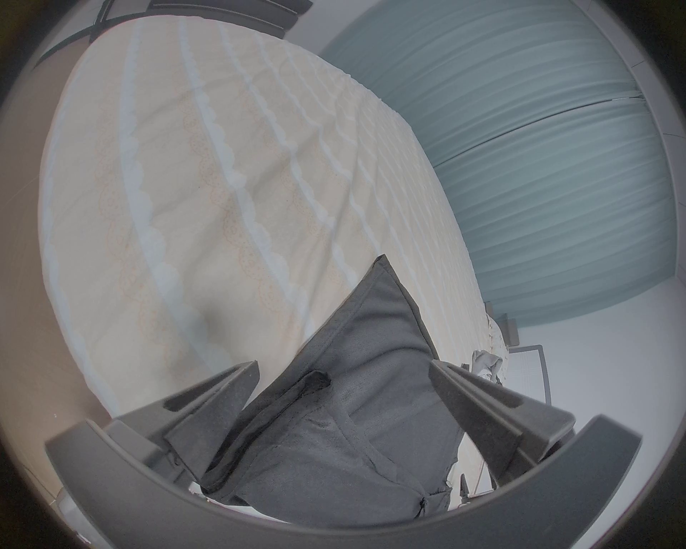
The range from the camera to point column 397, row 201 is 14.2 inches.
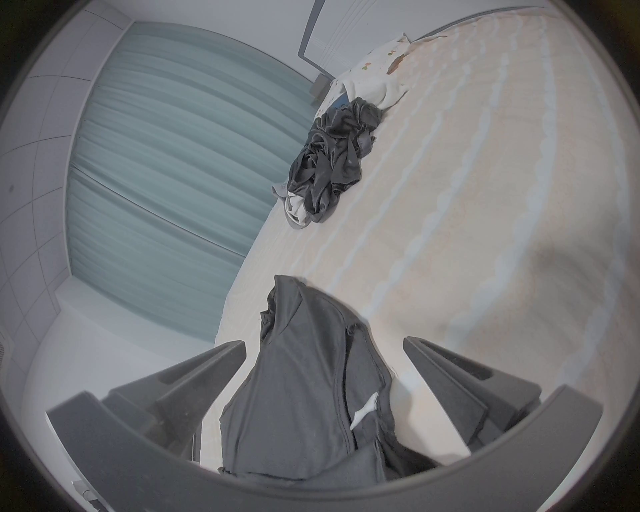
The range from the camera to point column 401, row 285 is 5.9 inches.
